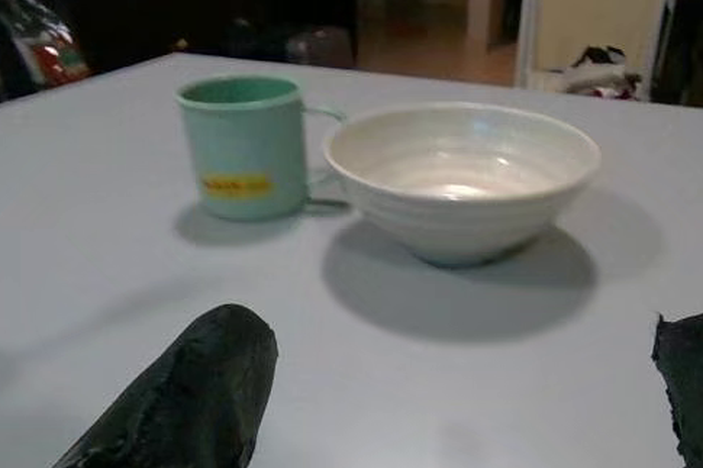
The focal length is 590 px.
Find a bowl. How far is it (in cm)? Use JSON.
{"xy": [461, 177], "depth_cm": 41.0}
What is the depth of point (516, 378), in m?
0.278
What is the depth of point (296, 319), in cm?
31.6
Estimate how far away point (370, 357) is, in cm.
29.2
